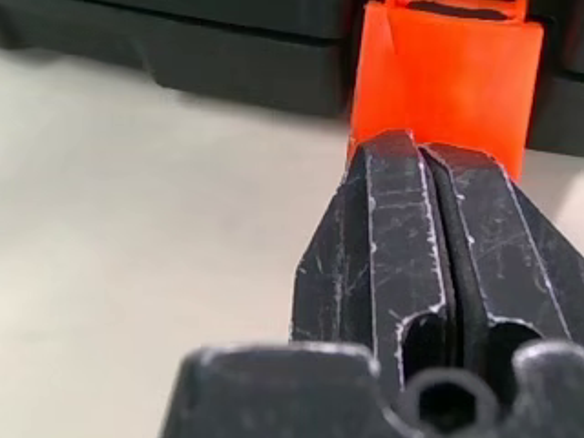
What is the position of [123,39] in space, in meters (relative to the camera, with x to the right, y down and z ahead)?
(-0.033, -0.035, 0.142)

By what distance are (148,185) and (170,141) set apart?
0.01 m

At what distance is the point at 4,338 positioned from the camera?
0.13m

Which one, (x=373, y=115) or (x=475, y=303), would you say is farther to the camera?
(x=373, y=115)

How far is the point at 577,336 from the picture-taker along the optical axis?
0.207ft

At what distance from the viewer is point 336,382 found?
5.3 cm

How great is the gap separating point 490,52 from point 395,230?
0.130 ft

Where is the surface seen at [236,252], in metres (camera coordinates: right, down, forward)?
(-0.010, 0.006, 0.137)

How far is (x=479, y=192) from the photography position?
8.1 centimetres

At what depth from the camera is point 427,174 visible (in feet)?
0.29

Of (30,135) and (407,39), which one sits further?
(30,135)

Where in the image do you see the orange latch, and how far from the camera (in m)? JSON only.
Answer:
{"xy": [442, 75], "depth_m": 0.100}

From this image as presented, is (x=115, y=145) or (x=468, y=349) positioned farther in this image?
(x=115, y=145)

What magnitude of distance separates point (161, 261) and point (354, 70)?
5.0cm

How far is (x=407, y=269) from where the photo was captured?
6.6 cm

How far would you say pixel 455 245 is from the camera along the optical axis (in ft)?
0.23

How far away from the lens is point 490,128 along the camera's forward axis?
3.96 inches
